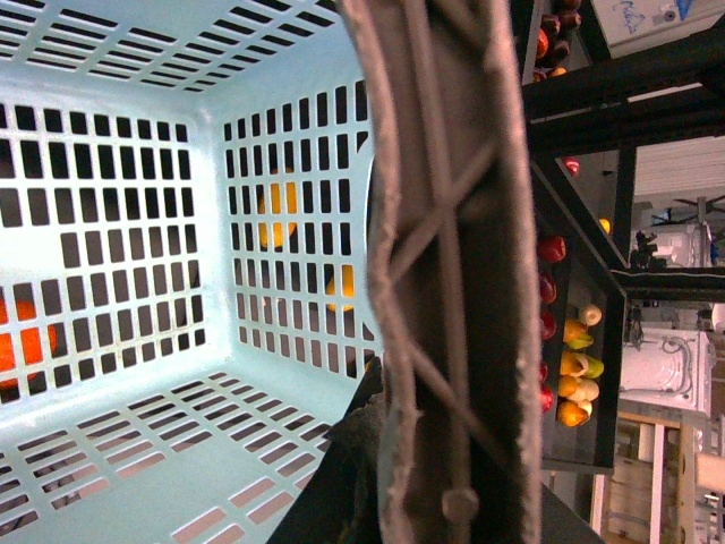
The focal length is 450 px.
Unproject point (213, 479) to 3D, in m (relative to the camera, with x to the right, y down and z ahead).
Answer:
(-0.080, 0.109, 0.243)

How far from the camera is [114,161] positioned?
28.7 cm

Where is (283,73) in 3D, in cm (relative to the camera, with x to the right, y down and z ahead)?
(-4.8, -12.4, 27.3)

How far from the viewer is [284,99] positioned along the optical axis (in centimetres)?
28.2

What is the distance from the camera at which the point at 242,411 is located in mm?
301

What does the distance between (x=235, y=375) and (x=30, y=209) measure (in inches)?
6.76

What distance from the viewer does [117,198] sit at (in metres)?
0.291

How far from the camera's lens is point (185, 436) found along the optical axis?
27.5 centimetres

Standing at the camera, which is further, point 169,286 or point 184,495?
point 169,286

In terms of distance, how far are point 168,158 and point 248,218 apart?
0.221ft

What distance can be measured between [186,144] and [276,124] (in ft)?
0.245

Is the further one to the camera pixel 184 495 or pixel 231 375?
pixel 231 375

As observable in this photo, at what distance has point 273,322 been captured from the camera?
33.1 cm

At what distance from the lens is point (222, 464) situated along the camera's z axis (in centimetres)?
25.5

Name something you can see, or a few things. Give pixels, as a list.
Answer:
- side rack (572, 364)

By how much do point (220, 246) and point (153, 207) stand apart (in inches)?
2.21

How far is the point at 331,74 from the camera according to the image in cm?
25.8
